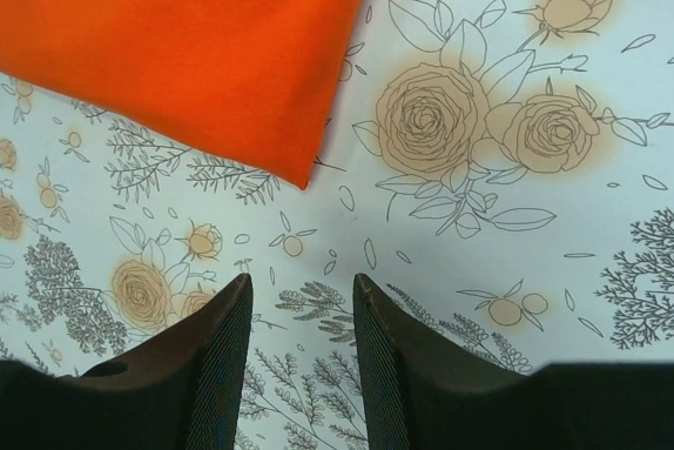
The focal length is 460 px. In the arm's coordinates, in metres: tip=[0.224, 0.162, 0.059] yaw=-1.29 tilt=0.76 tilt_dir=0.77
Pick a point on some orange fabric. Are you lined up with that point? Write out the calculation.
Orange fabric: pixel (209, 40)
Where the gripper would land if lowered vertically: (349, 248)
Gap right in the image ≈ -0.051 m
Gap up in the image ≈ 0.082 m
Image right, in the arm's axes = (cos(yaw), sin(yaw)) = (cos(-1.29), sin(-1.29)) = (0.277, -0.961)
Image up, in the arm's axes = (-sin(yaw), cos(yaw)) = (0.961, 0.277)
Move = gap right * image right + gap up * image up = -0.051 * (0.277, -0.961) + 0.082 * (0.961, 0.277) = (0.065, 0.072) m
New position = tip + move = (0.224, 0.162) + (0.065, 0.072) = (0.289, 0.234) m
Length of the move = sqrt(0.065^2 + 0.072^2) = 0.097 m
Lined up (within 0.02 m)? 0.097 >= 0.02, so no
